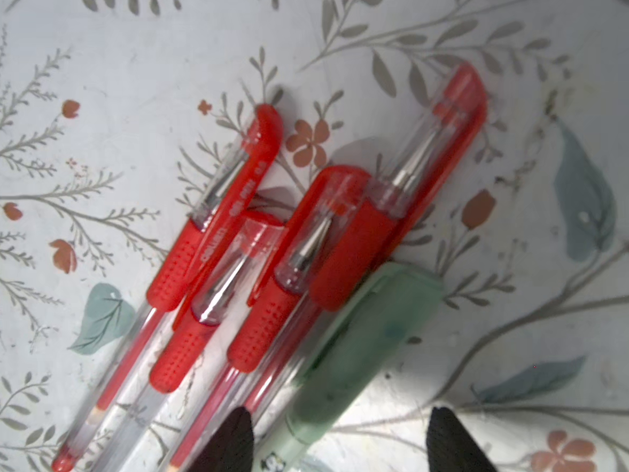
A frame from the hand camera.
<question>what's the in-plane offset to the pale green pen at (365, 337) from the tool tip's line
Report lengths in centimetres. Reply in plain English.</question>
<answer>Lining the jaws up with the pale green pen at (365, 337) requires a translation of 0 cm to the right and 2 cm up.</answer>
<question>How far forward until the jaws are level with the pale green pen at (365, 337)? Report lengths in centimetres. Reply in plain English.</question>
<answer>Along the tool axis, the pale green pen at (365, 337) sits beyond the tool tip by 1 cm.</answer>
